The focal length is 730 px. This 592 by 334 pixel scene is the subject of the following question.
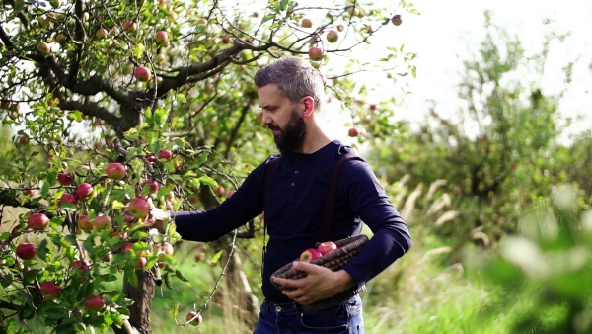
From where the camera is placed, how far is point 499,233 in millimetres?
8508

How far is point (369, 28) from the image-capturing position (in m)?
3.59

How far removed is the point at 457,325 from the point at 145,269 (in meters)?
2.89

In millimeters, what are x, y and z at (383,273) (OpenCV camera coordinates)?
(747, 907, 6219)

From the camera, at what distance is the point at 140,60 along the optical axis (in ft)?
11.2

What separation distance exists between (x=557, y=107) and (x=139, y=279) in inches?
281

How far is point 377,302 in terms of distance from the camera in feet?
19.7

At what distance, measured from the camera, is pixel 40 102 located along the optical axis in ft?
10.2

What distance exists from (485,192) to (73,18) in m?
7.52

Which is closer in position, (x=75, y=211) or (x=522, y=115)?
(x=75, y=211)

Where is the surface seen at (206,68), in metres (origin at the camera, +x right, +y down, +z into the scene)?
(-0.40, -0.44, 3.27)

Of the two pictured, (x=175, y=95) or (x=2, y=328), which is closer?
(x=2, y=328)

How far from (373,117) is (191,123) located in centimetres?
136

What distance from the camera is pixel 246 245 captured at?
4.98 meters

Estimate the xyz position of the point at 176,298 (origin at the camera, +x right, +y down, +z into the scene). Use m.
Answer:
(-1.05, 1.16, 6.39)

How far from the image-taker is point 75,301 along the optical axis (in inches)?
84.6

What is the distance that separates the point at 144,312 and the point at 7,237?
2.91 ft

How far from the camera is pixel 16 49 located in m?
3.21

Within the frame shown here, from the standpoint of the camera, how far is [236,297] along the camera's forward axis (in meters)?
4.50

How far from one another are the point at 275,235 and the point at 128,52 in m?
1.12

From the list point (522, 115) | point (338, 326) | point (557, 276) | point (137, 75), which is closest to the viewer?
point (557, 276)

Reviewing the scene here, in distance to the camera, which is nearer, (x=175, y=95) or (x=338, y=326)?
(x=338, y=326)

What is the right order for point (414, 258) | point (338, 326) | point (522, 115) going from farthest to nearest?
point (522, 115), point (414, 258), point (338, 326)
